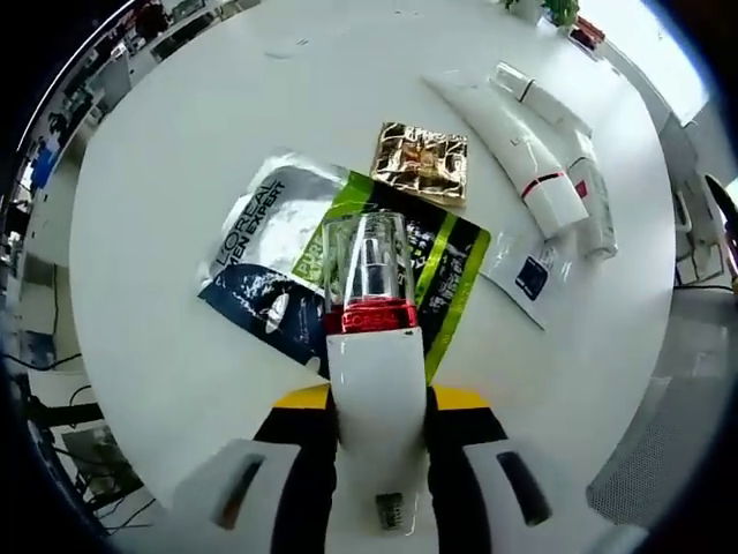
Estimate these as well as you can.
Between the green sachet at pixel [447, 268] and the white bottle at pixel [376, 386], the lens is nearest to the white bottle.
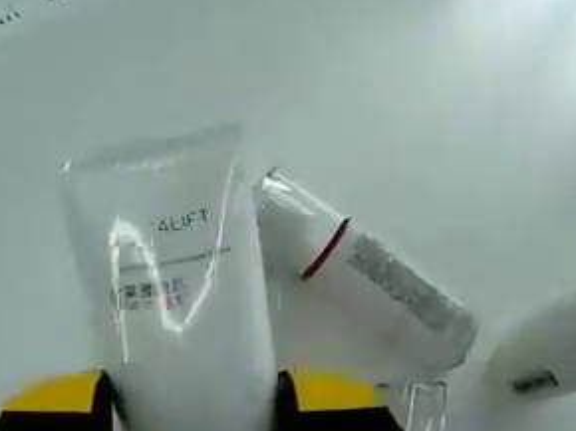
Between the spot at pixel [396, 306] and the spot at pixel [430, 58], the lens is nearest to the spot at pixel [396, 306].
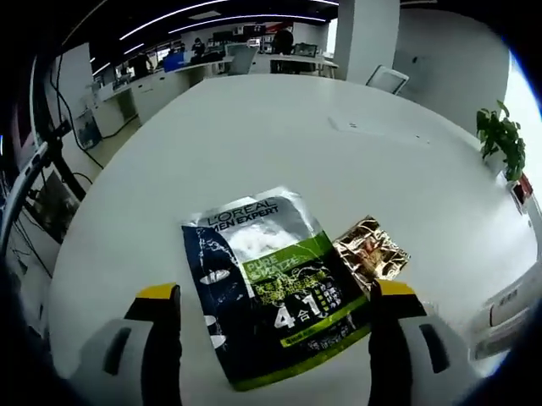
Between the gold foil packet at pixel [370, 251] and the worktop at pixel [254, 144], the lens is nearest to the gold foil packet.
